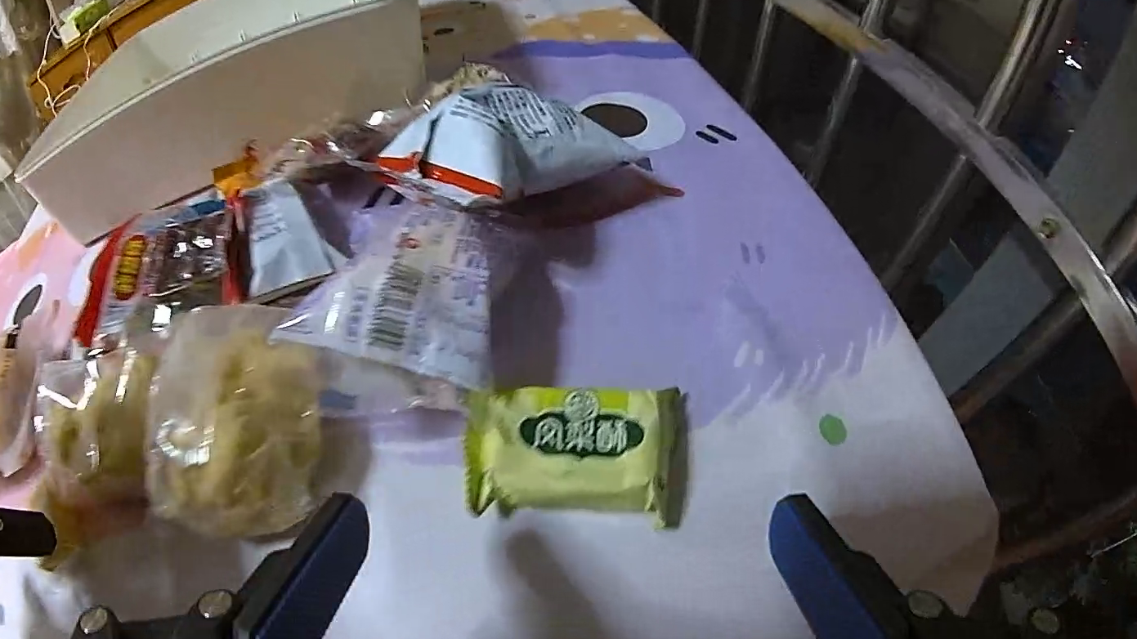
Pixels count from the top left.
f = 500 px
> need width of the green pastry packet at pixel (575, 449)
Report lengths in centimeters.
4.0
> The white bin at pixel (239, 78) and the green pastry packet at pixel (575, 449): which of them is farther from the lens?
white bin
